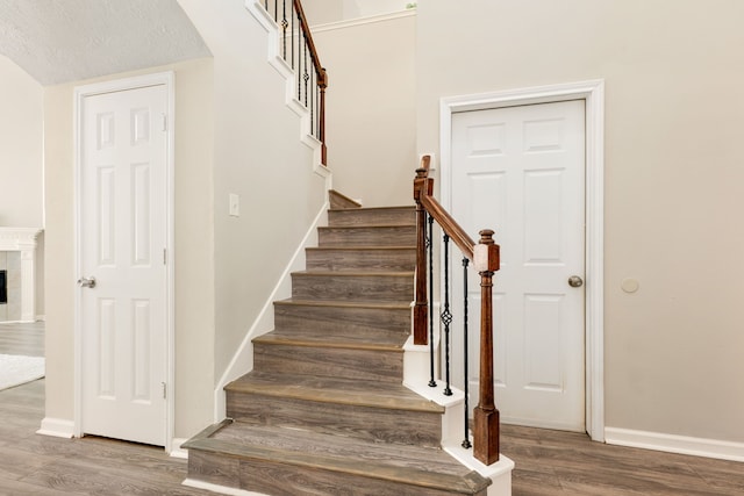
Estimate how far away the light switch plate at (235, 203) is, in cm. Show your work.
Edge pixels: (234, 193), (234, 216)
Real span ≈ 14.1 cm
Span in the image = 216 − 193 = 23 px
Focal length ≈ 360 px
Depth = focal length × real span / span in the image = 360 × 14.1 / 23 = 220.7 cm
